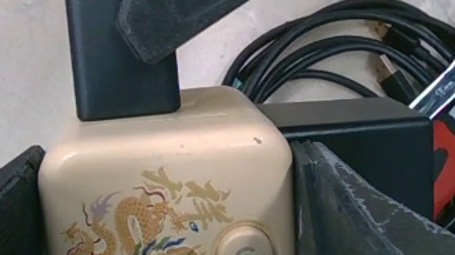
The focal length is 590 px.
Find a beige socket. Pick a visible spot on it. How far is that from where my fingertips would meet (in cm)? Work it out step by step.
Where the fingertips would meet: pixel (181, 152), depth ≈ 14.8 cm
Beige socket: pixel (166, 188), depth ≈ 12.5 cm
Forward = object depth - fingertip depth = 12.5 - 14.8 = -2.3 cm
Right of the fingertips ≈ -0.2 cm
Down from the fingertips ≈ 0.4 cm
Total distance = √(forward² + right² + down²) = √((-2.3)² + (-0.2)² + 0.4²) = 2.3 cm
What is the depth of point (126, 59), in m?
0.141
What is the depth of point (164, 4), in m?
0.132
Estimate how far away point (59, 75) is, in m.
0.369
